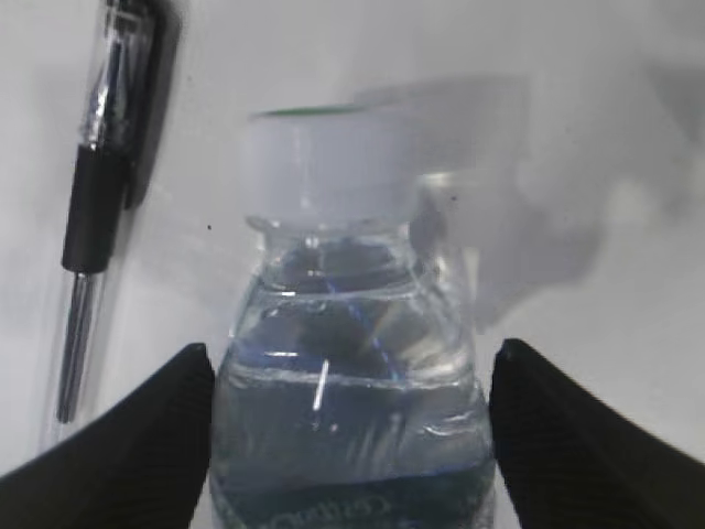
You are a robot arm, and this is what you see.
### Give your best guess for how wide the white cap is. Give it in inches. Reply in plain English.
Somewhere near 1.1 inches.

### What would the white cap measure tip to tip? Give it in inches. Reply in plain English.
I make the white cap about 1.6 inches.

